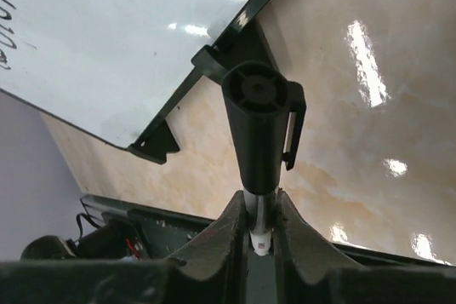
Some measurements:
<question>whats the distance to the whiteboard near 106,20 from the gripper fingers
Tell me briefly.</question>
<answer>Right now, the whiteboard near 106,20 is 0.107 m from the gripper tips.</answer>
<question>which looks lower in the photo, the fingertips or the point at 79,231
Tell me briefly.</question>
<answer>In the photo, the point at 79,231 appears lower than the fingertips.</answer>
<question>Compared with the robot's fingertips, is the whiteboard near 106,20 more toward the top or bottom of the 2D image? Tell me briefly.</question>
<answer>The whiteboard near 106,20 is closer to the top edge than the robot's fingertips.</answer>
